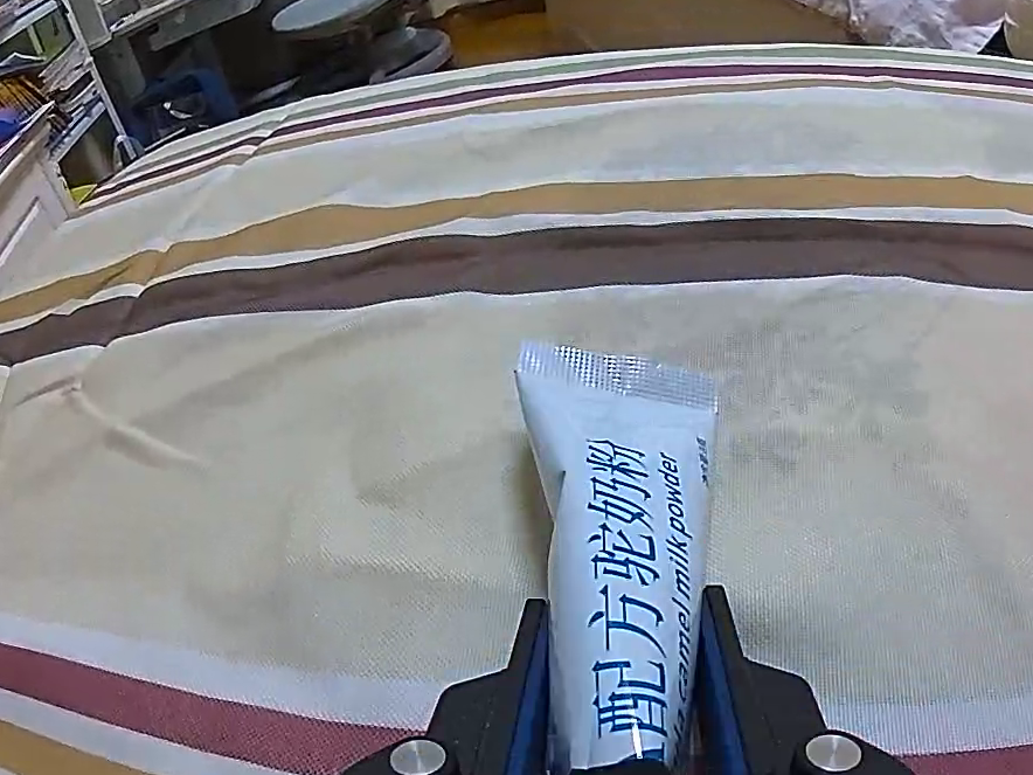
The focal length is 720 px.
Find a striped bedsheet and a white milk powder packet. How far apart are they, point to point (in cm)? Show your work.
Striped bedsheet: at (263, 477), depth ≈ 15.7 cm
White milk powder packet: at (622, 547), depth ≈ 10.2 cm
Offset in the image plane ≈ 8.7 cm
Depth offset = 15.7 - 10.2 = 5.5 cm
Distance = √(offset in the image plane² + depth offset²) = √(8.7² + 5.5²) = 10.3 cm
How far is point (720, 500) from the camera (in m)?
0.139
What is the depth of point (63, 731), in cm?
11.5
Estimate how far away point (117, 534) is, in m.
0.150
